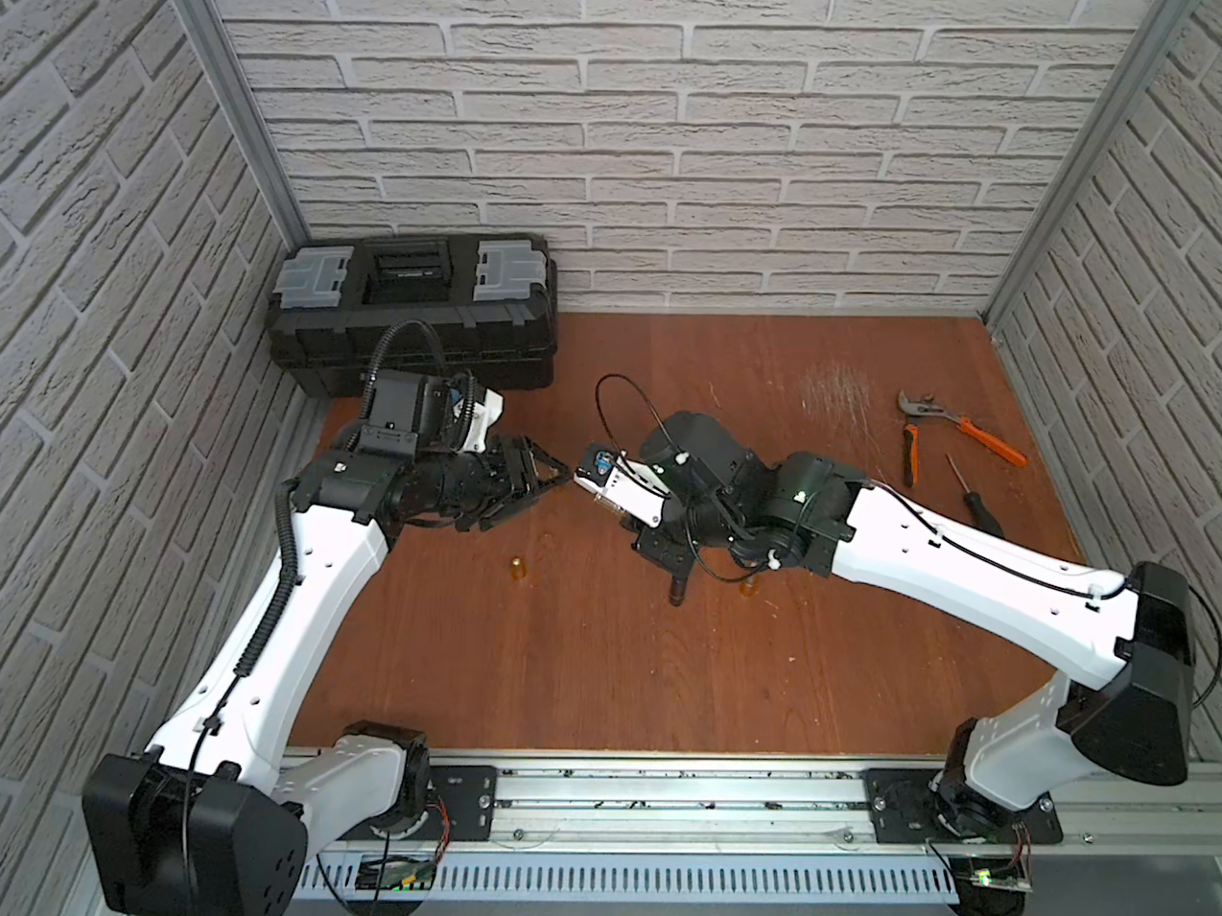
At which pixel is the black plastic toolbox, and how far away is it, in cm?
(374, 313), 99.0 cm
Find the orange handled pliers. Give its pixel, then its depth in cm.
(924, 409), 108.7 cm
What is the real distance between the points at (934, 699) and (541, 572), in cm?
51.0
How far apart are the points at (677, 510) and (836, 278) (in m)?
0.742
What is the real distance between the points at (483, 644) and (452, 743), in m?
0.115
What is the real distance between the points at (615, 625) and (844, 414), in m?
0.491
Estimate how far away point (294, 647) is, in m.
0.439
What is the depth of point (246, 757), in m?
0.392
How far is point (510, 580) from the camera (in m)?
0.924
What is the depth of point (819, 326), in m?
1.226
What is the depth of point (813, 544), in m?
0.508
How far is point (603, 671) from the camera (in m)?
0.848
